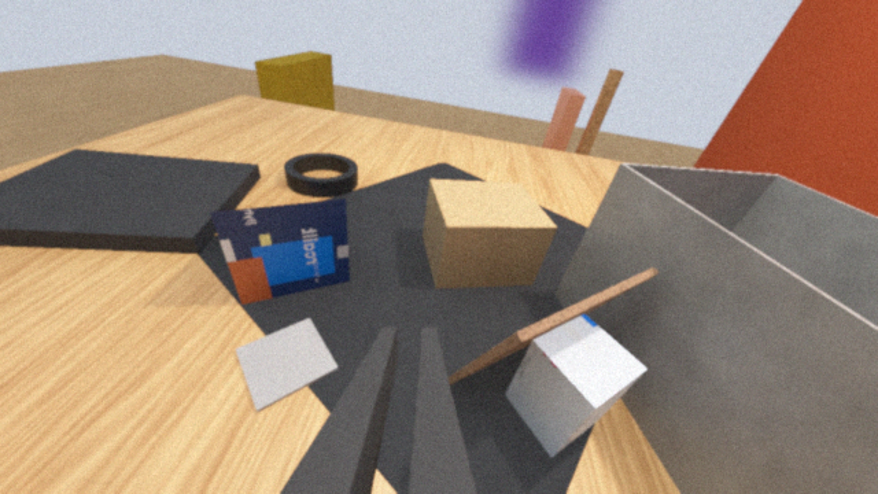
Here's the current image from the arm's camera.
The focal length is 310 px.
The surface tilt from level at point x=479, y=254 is 90 degrees.
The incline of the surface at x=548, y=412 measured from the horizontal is 90 degrees.
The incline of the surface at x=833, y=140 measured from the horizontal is 90 degrees.
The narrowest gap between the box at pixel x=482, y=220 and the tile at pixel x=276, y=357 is 0.12 m.
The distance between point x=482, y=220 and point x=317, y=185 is 0.24 m.
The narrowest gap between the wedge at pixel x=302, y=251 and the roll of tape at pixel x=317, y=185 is 0.01 m.
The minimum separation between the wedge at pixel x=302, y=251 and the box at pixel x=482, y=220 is 0.08 m.
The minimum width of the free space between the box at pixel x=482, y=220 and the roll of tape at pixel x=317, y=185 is 0.14 m.
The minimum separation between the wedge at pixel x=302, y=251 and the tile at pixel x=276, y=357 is 0.04 m.
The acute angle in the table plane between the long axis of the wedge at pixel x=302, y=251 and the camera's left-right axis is 64 degrees.
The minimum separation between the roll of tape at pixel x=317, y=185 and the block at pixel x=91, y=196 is 0.04 m.
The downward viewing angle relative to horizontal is 37 degrees.
